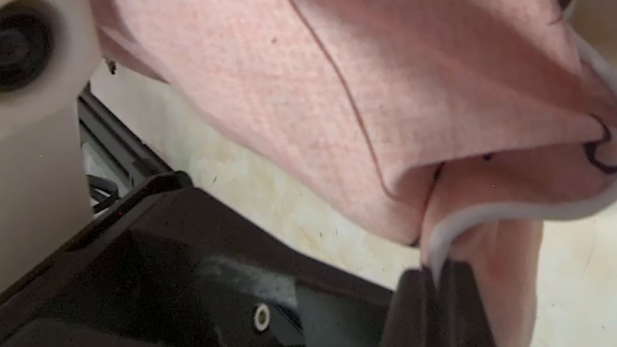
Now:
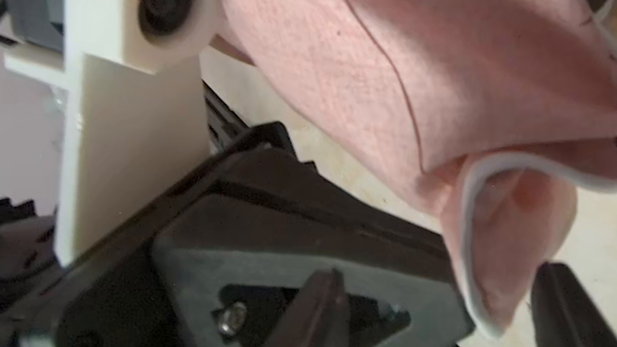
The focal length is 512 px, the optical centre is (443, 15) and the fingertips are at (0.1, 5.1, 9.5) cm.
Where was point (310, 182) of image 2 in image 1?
[230, 229]
